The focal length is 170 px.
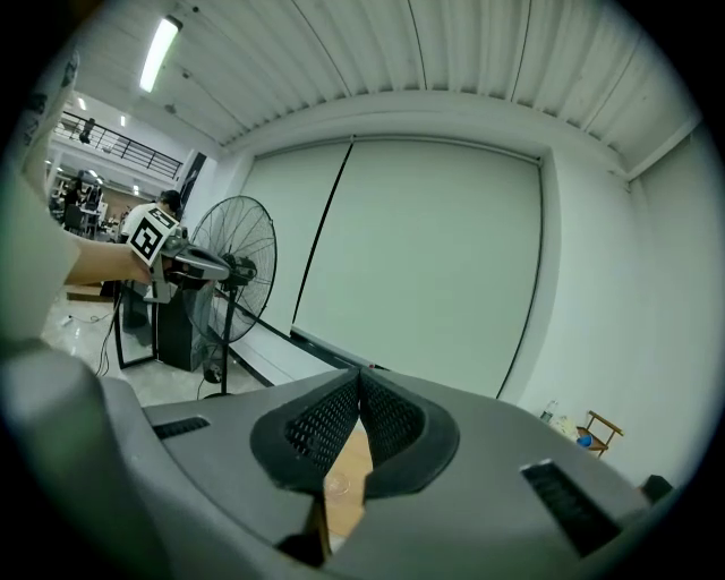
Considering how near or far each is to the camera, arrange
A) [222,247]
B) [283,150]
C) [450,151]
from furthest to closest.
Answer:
1. [283,150]
2. [450,151]
3. [222,247]

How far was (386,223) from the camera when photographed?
1.24 m

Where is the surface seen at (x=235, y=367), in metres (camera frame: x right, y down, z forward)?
(-1.272, 0.807, 1.382)

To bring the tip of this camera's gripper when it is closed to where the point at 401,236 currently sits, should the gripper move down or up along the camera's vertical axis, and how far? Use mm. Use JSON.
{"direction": "up", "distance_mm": 420}

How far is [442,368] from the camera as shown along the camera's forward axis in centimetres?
103.0

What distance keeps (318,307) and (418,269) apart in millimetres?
836

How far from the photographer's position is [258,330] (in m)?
1.65

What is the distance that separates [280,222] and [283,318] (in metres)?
0.98

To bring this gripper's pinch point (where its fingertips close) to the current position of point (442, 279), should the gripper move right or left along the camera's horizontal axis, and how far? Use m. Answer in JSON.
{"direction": "right", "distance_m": 0.540}

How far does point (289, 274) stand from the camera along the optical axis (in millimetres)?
1506

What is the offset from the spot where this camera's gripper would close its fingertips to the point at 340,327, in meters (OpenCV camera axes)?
(-0.165, 0.267, 1.196)

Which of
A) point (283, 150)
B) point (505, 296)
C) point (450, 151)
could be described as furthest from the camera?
point (283, 150)

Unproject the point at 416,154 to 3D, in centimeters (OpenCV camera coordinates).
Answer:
(45.2, -111.3, 119.4)

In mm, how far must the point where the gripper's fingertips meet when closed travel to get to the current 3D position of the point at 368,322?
1143

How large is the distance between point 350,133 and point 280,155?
3.470 ft

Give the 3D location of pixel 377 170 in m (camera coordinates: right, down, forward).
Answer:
(0.130, -0.998, 1.298)

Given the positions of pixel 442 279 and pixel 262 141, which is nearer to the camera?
pixel 442 279

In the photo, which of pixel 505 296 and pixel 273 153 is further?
pixel 273 153

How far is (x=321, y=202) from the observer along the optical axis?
57.48 inches

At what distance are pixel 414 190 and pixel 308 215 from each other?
95.2 centimetres

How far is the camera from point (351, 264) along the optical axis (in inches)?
51.56

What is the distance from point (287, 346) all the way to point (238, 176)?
246.0 centimetres

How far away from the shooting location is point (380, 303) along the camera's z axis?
1212mm

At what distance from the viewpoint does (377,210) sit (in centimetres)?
127.0

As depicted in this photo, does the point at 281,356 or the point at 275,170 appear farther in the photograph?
the point at 275,170

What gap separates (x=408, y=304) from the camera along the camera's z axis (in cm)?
114.4

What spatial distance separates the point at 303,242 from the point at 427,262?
107.5 centimetres
